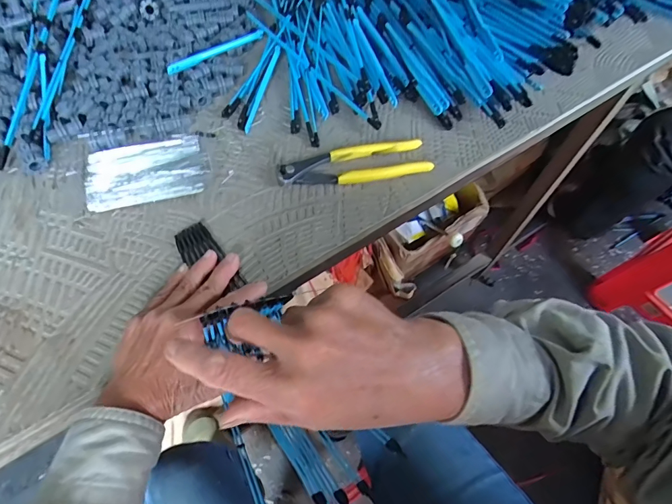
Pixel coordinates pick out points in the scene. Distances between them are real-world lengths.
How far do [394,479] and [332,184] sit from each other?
343 millimetres

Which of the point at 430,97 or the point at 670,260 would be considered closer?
the point at 430,97

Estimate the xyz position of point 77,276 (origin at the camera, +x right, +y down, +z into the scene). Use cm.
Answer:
(-23.9, 2.3, 36.4)

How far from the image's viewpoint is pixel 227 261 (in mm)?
373

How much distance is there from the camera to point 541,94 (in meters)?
0.538

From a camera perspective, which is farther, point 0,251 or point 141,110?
point 141,110

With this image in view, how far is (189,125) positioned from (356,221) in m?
0.220

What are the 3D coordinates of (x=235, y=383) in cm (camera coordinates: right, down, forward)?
(-5.1, 6.6, 20.6)

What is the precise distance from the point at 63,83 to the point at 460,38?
0.469 metres

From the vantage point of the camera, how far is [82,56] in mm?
495

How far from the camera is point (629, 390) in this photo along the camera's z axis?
26.4cm

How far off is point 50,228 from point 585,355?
45.2cm

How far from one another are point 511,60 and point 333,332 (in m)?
0.437

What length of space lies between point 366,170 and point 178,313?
9.76 inches

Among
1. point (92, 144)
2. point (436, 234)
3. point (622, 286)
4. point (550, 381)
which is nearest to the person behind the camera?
point (550, 381)

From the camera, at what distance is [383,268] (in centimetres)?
107.5

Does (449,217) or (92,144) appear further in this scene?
(449,217)

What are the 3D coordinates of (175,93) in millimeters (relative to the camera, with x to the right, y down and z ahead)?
(-190, -186, 473)

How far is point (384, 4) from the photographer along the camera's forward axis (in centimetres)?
54.4

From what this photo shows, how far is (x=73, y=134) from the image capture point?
0.432 meters

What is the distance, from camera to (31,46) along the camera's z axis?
470 mm

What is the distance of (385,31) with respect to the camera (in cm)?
53.4

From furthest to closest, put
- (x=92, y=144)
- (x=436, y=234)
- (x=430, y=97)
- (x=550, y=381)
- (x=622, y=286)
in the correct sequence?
(x=622, y=286) > (x=436, y=234) > (x=430, y=97) > (x=92, y=144) > (x=550, y=381)
